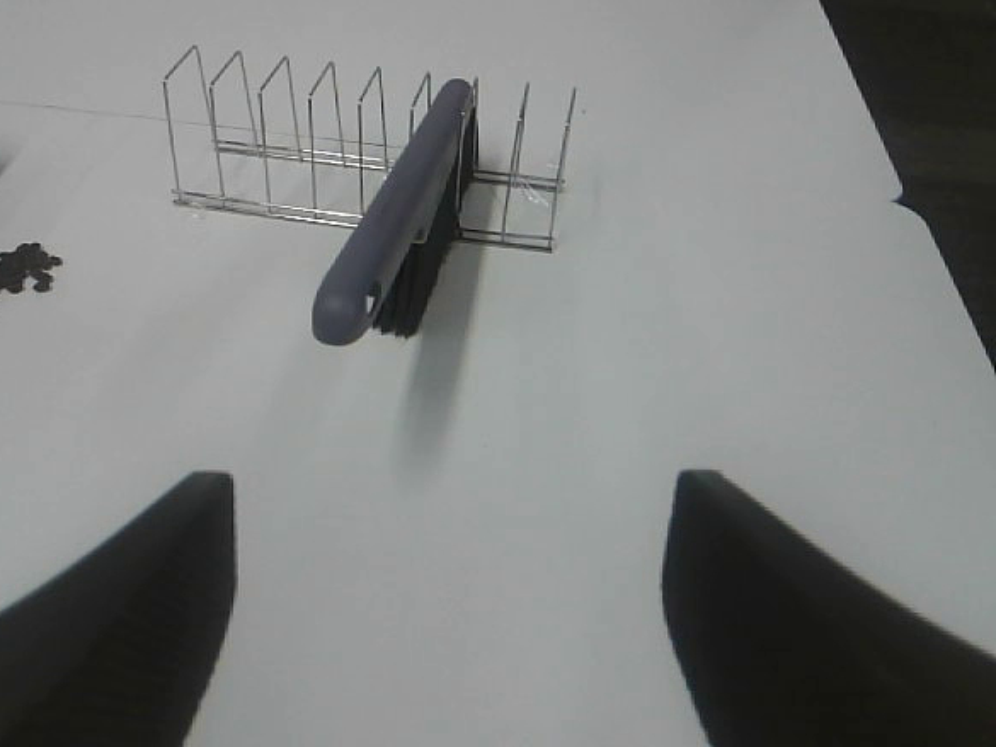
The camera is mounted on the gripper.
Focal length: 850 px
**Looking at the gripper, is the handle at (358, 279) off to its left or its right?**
Left.

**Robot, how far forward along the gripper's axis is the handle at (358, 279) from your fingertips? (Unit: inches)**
Approximately 11.4 in.

